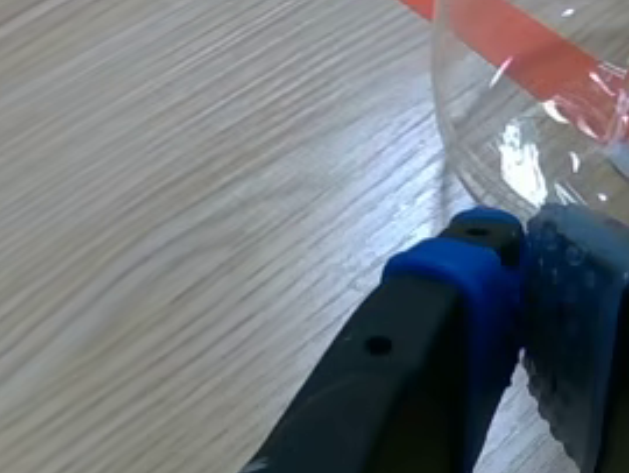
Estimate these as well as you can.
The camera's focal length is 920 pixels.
closer to viewer the spot at pixel (47, 408) vs the spot at pixel (159, 178):
The spot at pixel (47, 408).
distance from camera to the spot at pixel (54, 185):
22.1 cm.
measured depth of the spot at pixel (224, 387):
18.4 cm.
depth at the spot at pixel (392, 297):
10.1 cm.
the spot at pixel (145, 373) range from camera:
18.9 cm.
